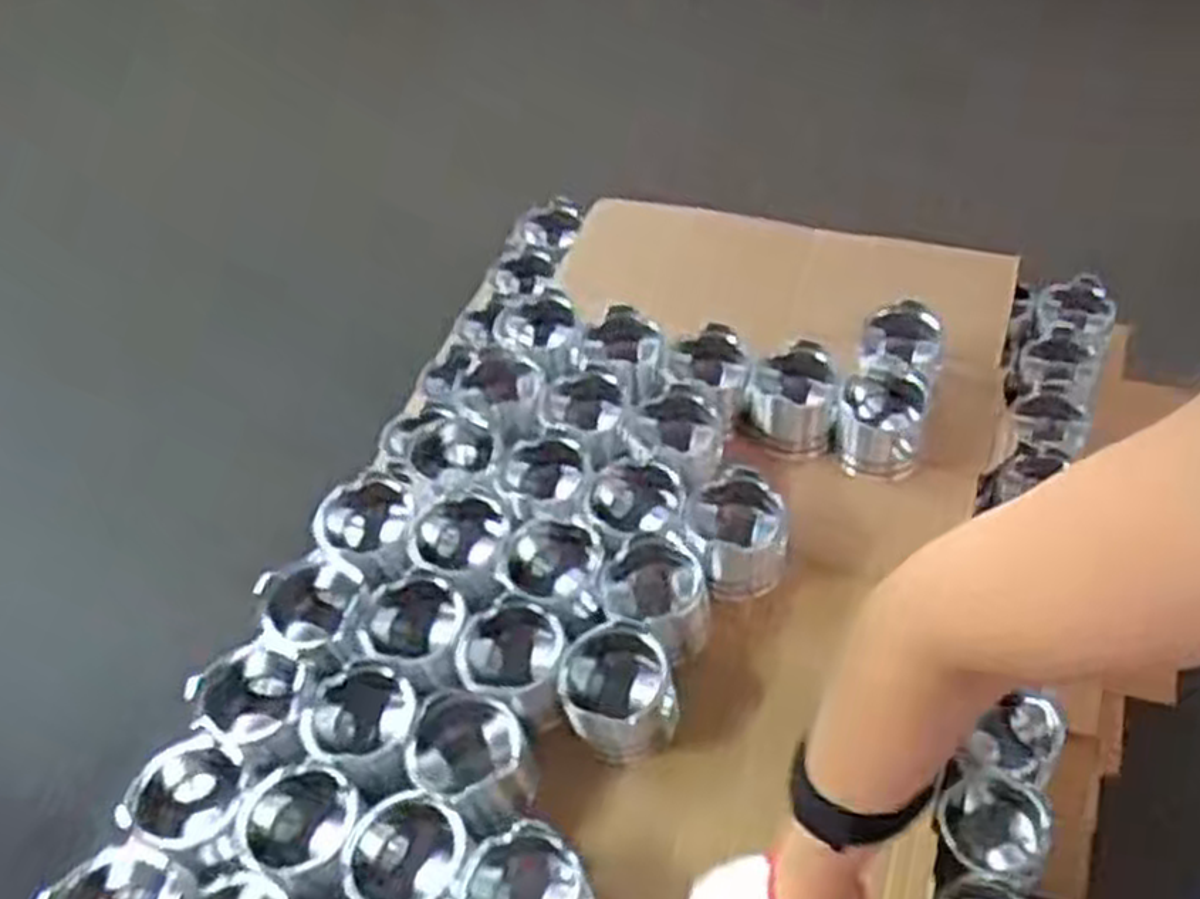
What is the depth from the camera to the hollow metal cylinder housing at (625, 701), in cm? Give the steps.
Edges: (618, 622), (618, 763)
Physical size across the view ≈ 12.0 cm
Size in the image = 763 - 622 = 141 px
Focal length ≈ 1100 px
Distance from the camera = focal length * physical size / size in the image = 1100 * 12.0 / 141 = 93.6 cm
